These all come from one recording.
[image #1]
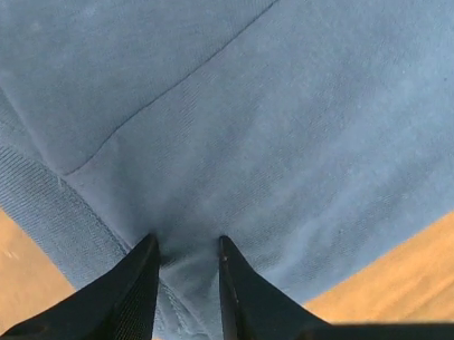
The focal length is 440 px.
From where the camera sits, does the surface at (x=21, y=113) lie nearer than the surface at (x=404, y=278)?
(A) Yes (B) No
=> A
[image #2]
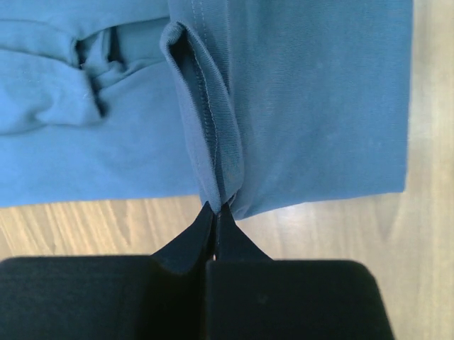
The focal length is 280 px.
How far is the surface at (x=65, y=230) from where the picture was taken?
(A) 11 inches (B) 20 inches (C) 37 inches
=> A
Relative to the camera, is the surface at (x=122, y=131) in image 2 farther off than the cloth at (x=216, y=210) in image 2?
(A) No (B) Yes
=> B
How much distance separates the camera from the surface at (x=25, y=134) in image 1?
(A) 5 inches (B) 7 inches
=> A
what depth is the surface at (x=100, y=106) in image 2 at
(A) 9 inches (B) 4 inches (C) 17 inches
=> A
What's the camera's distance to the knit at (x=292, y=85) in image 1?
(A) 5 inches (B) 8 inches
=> A
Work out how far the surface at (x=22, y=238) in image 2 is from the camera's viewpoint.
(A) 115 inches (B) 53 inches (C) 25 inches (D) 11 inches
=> D
